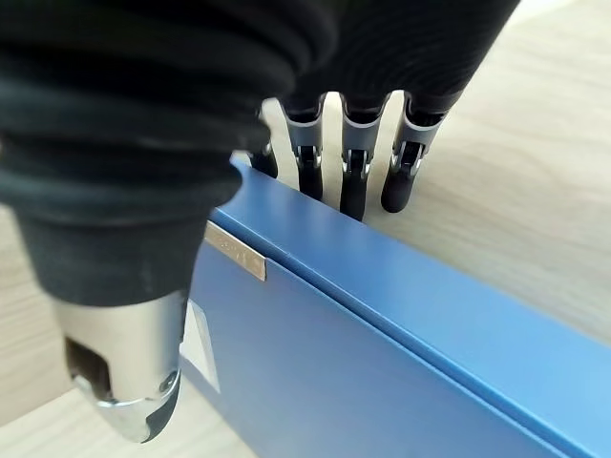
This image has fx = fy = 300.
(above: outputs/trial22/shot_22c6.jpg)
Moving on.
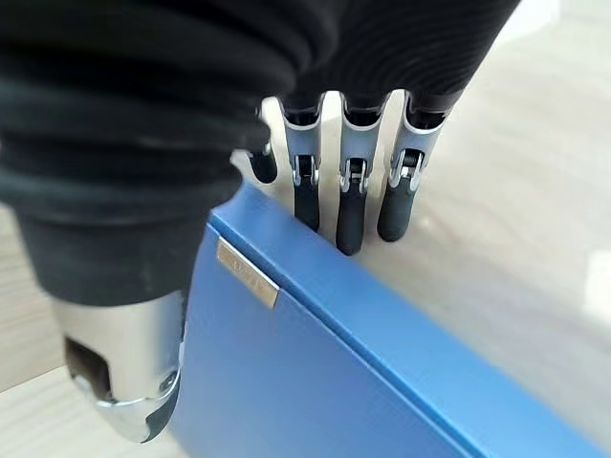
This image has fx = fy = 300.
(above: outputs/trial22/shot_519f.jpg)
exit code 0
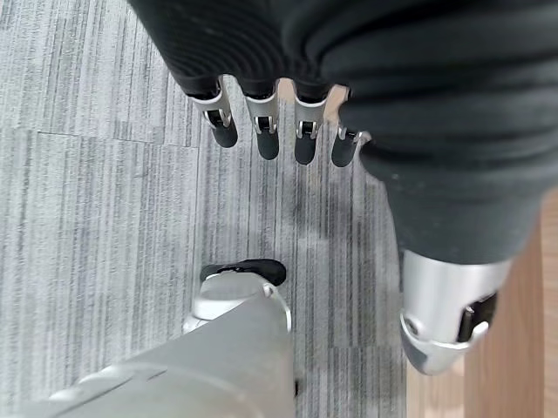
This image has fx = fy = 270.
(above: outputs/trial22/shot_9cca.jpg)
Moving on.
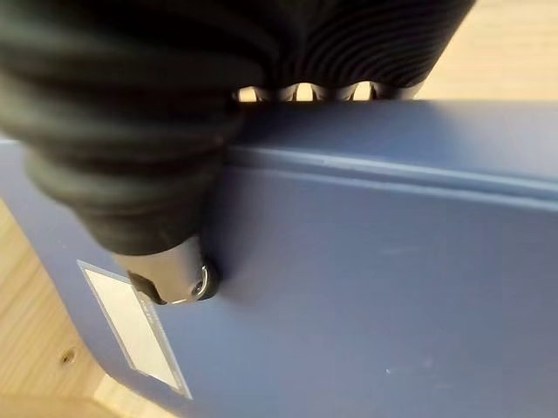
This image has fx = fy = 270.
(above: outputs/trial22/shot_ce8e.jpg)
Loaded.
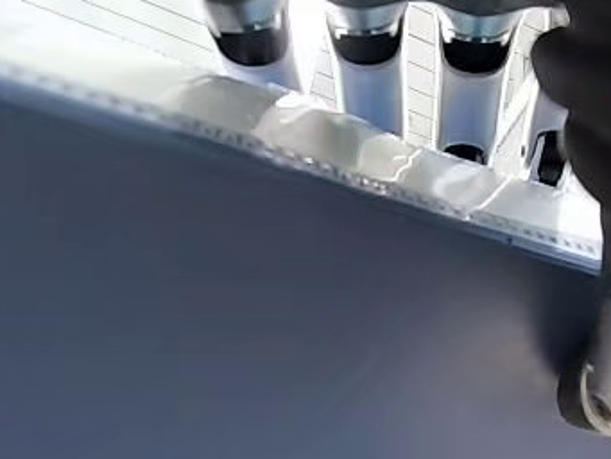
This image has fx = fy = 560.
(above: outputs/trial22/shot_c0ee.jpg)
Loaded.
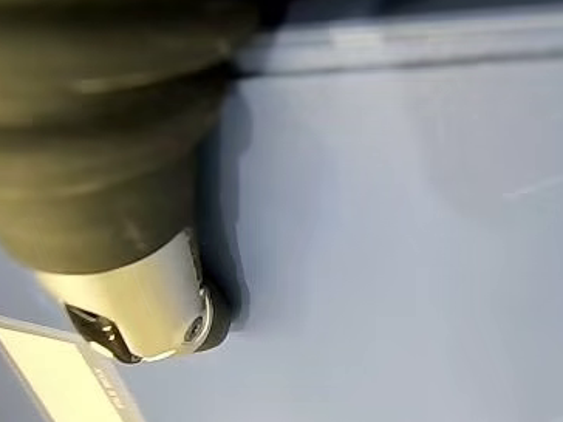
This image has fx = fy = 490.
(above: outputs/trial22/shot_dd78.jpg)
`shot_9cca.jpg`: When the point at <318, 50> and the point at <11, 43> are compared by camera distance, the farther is the point at <11, 43>.
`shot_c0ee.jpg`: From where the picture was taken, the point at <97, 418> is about 12.5 centimetres away.
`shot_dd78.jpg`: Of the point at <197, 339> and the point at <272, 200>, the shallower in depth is the point at <272, 200>.
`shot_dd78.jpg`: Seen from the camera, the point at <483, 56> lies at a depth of 6.7 centimetres.
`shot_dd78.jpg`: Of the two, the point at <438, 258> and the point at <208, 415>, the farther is the point at <208, 415>.
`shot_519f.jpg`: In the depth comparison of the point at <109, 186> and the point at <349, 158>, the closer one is the point at <109, 186>.
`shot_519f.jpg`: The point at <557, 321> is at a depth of 15.7 centimetres.
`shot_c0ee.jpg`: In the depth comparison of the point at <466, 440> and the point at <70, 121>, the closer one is the point at <70, 121>.
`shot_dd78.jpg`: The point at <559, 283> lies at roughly 7.9 centimetres from the camera.
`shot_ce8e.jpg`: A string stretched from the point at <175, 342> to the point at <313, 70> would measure 14.3 centimetres.
